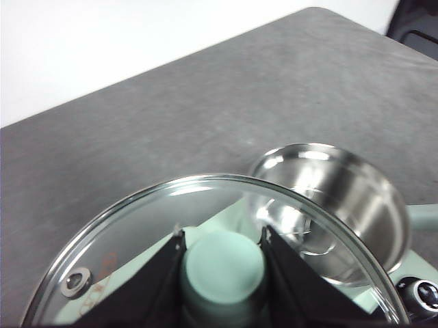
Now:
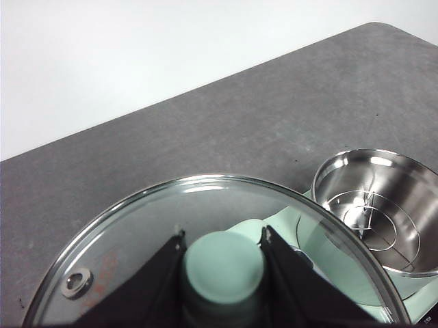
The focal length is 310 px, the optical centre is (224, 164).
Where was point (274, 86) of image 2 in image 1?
[213, 75]
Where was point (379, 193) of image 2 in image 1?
[318, 188]
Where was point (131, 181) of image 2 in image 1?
[48, 191]
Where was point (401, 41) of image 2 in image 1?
[340, 26]
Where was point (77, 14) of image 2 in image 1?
out of view
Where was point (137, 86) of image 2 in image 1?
[53, 78]
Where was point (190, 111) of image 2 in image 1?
[120, 105]
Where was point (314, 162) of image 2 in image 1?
[256, 157]
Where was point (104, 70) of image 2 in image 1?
[7, 60]
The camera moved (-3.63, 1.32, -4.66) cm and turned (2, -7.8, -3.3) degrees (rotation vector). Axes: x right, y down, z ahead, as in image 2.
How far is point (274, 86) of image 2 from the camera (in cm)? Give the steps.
In image 1: (213, 75)
Lens distortion: small
With the camera's turn undone = (213, 75) rotated by (-2, 7.8, 3.3) degrees = (260, 87)
Parallax in x = 260 − 274 = -14 px
Pixels from centre = 260 − 224 = 36 px
Depth = (focal length × move right − pixels from centre × move ahead) / parallax = (310 × (-3.63) − 36 × (-4.66)) / (-14) = (-1125.3 − (-167.76)) / (-14) = -957.54 / (-14) = 68.4 cm
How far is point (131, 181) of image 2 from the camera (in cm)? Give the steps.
In image 1: (48, 191)
Lens distortion: small
With the camera's turn undone = (48, 191) rotated by (-2, 7.8, 3.3) degrees = (98, 191)
Parallax in x = 98 − 131 = -33 px
Pixels from centre = 98 − 224 = -126 px
Depth = (focal length × move right − pixels from centre × move ahead) / parallax = (310 × (-3.63) − (-126) × (-4.66)) / (-33) = (-1125.3 − 587.16) / (-33) = -1712.46 / (-33) = 51.9 cm
